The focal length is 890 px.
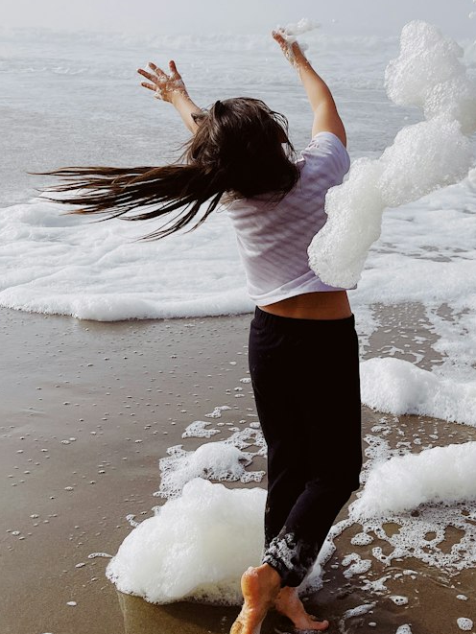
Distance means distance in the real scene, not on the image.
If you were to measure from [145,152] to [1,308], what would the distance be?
23.3 ft

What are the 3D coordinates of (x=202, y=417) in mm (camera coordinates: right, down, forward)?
(-158, 432, 4004)

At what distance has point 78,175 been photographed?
2614 millimetres

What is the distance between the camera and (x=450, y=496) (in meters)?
3.34

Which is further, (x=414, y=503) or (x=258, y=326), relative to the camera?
(x=414, y=503)

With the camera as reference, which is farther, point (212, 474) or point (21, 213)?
point (21, 213)

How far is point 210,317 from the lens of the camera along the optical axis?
17.4 feet

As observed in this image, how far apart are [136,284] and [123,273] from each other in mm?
260

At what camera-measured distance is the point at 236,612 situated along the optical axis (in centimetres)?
278

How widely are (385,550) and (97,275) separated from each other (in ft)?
11.5

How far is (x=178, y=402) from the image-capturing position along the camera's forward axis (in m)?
4.15

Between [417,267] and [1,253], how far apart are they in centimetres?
301

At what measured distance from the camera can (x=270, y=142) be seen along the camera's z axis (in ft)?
7.68

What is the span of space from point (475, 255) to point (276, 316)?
14.3 feet

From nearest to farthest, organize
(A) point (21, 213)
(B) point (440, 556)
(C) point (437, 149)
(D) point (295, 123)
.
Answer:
(C) point (437, 149) → (B) point (440, 556) → (A) point (21, 213) → (D) point (295, 123)

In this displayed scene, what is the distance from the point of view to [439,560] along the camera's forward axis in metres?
2.97

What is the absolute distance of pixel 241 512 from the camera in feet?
9.75

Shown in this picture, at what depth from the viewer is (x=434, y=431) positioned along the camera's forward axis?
12.7 ft

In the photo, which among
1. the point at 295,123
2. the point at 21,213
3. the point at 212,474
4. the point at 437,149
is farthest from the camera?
the point at 295,123

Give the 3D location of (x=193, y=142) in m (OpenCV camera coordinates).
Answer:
(-0.12, -0.47, 2.37)

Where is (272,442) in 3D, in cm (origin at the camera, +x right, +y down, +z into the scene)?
(10, 37, 276)

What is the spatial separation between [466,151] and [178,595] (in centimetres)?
154
